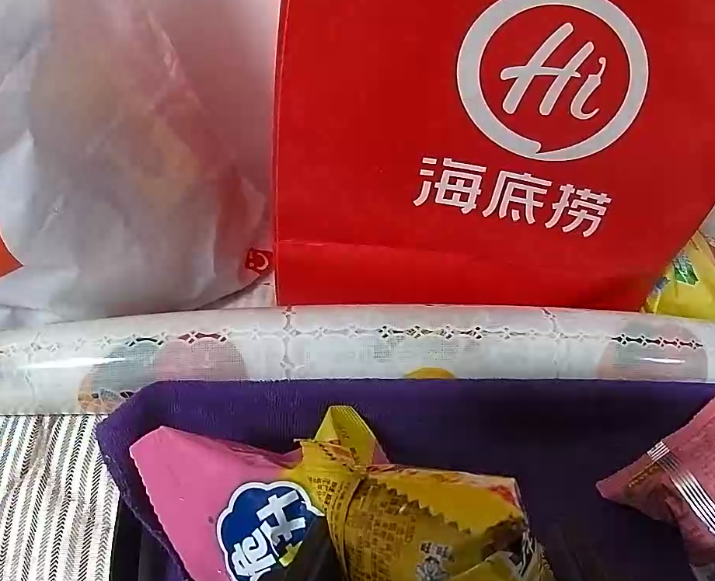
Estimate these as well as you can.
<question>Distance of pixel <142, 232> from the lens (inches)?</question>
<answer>Somewhere near 8 inches.</answer>
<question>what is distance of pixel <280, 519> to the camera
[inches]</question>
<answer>Roughly 5 inches from the viewpoint.</answer>
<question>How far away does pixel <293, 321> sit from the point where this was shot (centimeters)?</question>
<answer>It's 20 centimeters away.</answer>
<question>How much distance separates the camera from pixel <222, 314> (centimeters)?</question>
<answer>20 centimeters from the camera.</answer>
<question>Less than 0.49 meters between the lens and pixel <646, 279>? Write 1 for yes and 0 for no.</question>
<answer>1</answer>
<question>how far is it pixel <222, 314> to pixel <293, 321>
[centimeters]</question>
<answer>Estimated: 3 centimeters.</answer>
